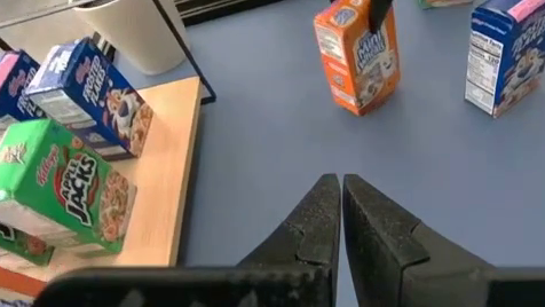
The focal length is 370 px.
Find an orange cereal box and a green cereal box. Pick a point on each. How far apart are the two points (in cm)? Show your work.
Orange cereal box: at (361, 58), depth ≈ 37.1 cm
Green cereal box: at (49, 189), depth ≈ 28.6 cm
Difference across the image ≈ 27.9 cm
Depth difference = 37.1 - 28.6 = 8.5 cm
Distance = √(difference across the image² + depth difference²) = √(27.9² + 8.5²) = 29.2 cm
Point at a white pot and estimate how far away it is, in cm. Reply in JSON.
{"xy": [126, 20], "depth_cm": 48.4}
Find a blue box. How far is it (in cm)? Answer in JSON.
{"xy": [515, 18], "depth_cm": 30.0}
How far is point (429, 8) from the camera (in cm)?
52.0
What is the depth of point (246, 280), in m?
0.035
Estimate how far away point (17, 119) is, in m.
0.361
